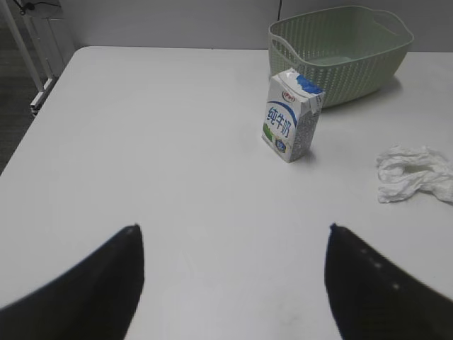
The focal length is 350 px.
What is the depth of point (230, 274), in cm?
36.8
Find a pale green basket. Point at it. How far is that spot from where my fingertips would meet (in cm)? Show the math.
Where the fingertips would meet: at (234, 254), depth ~ 12.0 cm
Pale green basket: at (348, 49), depth ~ 65.5 cm
Ahead = object depth - fingertip depth = 65.5 - 12.0 = 53.5 cm
Right of the fingertips ~ 22.2 cm
Down from the fingertips ~ -24.0 cm
Distance = sqrt(ahead**2 + right**2 + down**2) = sqrt(53.5**2 + 22.2**2 + (-24.0)**2) = 62.7 cm
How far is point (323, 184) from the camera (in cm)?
45.6
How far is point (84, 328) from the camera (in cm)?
7.6
